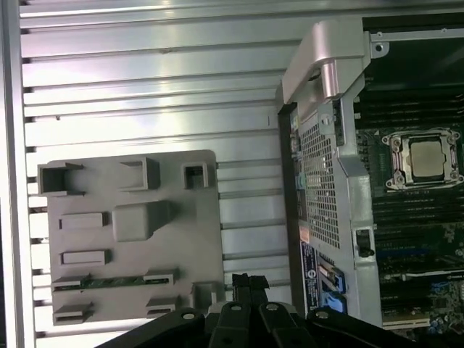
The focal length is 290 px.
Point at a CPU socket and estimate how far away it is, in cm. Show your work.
Pixel: (424, 157)
Endpoints: (392, 162), (457, 156)
Size in pixels = sqrt((457 - 392)^2 + (162 - 156)^2) = 65 px
True size ≈ 8.3 cm
Depth = focal length * true size / size in pixels = 290 * 8.3 / 65 = 37.0 cm
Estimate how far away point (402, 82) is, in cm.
34.9
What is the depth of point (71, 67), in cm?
37.8
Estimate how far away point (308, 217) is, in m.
0.315
